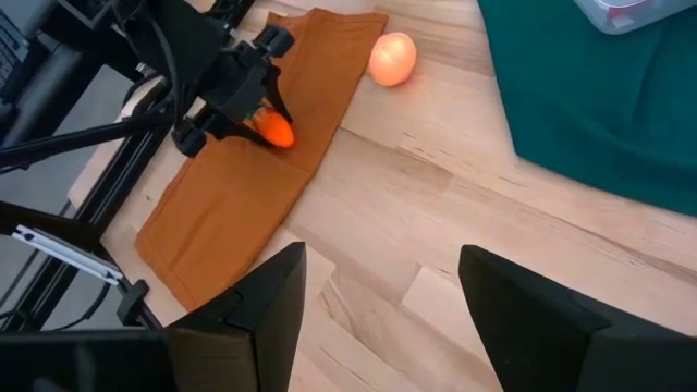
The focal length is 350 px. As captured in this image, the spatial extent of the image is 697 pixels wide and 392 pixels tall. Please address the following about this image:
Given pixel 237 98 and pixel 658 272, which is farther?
pixel 237 98

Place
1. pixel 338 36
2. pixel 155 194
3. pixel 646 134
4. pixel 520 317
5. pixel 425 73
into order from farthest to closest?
pixel 155 194 → pixel 338 36 → pixel 425 73 → pixel 646 134 → pixel 520 317

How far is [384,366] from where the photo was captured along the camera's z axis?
1.042ft

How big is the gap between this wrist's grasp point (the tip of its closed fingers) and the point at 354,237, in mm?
267

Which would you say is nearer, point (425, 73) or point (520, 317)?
point (520, 317)

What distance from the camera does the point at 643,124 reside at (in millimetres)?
281

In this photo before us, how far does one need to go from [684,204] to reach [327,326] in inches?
12.17

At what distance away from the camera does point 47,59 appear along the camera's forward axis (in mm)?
815

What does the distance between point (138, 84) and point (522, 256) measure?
73.6 centimetres

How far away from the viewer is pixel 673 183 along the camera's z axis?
26.1 cm

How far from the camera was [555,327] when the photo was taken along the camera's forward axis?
0.068 metres

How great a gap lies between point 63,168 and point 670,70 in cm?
97.9

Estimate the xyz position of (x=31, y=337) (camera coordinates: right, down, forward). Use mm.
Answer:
(-32, 14, 35)

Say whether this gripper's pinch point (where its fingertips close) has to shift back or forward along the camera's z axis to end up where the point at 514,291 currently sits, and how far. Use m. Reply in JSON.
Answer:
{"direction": "back", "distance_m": 0.029}

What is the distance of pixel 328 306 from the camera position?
1.188 feet

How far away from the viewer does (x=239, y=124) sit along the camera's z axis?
418mm

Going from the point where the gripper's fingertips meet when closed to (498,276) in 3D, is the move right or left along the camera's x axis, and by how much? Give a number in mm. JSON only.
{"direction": "right", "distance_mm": 26}

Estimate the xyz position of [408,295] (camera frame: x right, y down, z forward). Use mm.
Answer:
(58, 90, 329)

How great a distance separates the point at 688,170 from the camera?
25.9 centimetres

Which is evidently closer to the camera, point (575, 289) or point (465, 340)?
point (575, 289)

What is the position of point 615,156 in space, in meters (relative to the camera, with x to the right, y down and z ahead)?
(0.215, -0.034, 0.280)

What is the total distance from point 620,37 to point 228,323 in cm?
39.7

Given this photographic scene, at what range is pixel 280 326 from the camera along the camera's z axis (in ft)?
0.247

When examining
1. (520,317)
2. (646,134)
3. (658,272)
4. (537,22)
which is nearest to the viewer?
(520,317)

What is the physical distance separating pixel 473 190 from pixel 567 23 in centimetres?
18.6

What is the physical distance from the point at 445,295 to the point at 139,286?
0.421 metres

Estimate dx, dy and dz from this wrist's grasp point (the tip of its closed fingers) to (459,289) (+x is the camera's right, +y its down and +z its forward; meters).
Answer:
(0.089, 0.061, 0.202)
